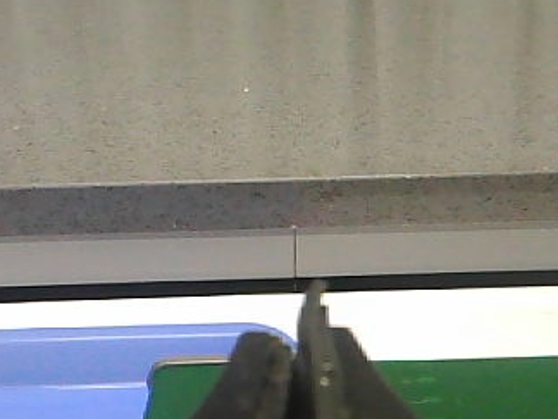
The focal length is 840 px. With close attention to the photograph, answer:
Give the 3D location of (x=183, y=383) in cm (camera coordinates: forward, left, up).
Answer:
(43.1, 4.8, -8.8)

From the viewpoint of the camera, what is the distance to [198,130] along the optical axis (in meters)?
0.684

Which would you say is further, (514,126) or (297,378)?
(514,126)

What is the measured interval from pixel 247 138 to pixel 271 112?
6.1cm

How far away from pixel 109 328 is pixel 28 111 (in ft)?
0.886

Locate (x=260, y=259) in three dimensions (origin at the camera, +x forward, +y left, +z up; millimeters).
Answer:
(627, 13, -37)

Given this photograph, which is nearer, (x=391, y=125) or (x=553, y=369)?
(x=553, y=369)

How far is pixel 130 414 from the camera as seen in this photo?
0.515 meters

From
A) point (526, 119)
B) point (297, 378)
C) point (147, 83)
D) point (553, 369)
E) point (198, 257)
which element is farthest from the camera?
point (147, 83)

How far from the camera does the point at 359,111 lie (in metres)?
0.704

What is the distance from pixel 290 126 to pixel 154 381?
301 millimetres

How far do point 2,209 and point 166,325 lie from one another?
0.504 feet

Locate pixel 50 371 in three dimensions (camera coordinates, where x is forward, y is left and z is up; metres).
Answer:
(0.541, 0.144, -0.102)

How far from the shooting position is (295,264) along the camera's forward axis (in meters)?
0.629

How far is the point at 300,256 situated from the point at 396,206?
82mm

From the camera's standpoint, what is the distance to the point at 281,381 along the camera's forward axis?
105mm

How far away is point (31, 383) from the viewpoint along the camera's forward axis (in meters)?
0.542

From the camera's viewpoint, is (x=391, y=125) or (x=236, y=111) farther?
(x=236, y=111)

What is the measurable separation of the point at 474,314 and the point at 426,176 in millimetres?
104

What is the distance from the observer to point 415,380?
0.431 m

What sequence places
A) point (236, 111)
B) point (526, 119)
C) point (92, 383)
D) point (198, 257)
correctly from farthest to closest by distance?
point (236, 111) → point (526, 119) → point (198, 257) → point (92, 383)

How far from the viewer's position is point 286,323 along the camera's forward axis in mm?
600

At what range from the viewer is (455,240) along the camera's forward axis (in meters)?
0.614
